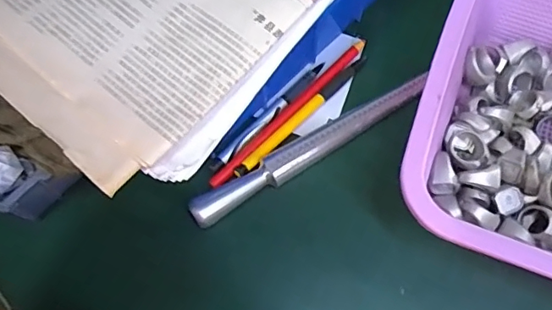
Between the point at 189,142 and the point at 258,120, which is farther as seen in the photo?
the point at 258,120

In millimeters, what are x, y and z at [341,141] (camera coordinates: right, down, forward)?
(49, -10, 380)

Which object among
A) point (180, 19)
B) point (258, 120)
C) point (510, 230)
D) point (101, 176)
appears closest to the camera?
point (101, 176)

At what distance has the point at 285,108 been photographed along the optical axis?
39.5 cm

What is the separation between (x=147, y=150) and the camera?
0.931ft

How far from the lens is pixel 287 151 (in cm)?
36.8

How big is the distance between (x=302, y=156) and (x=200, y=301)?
0.409 ft

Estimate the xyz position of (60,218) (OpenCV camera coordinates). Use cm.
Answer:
(-15.6, 4.6, 37.7)

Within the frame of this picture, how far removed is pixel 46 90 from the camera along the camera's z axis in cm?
29.4

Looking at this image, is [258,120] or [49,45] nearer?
[49,45]

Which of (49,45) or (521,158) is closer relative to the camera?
(49,45)

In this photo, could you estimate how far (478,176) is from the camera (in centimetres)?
33.9

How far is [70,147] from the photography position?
0.928ft

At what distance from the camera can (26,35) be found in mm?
306

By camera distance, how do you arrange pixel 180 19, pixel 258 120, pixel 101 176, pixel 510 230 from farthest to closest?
pixel 258 120 → pixel 510 230 → pixel 180 19 → pixel 101 176

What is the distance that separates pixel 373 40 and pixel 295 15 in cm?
13.4

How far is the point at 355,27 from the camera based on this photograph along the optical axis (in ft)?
1.41

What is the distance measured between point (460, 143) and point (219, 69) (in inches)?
7.21

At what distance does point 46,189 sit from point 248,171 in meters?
0.14

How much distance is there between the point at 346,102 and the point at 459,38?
0.10 meters

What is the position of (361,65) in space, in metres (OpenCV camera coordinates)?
(0.069, -0.073, 0.415)

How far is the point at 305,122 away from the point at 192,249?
0.13 metres

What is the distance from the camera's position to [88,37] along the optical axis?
1.014ft
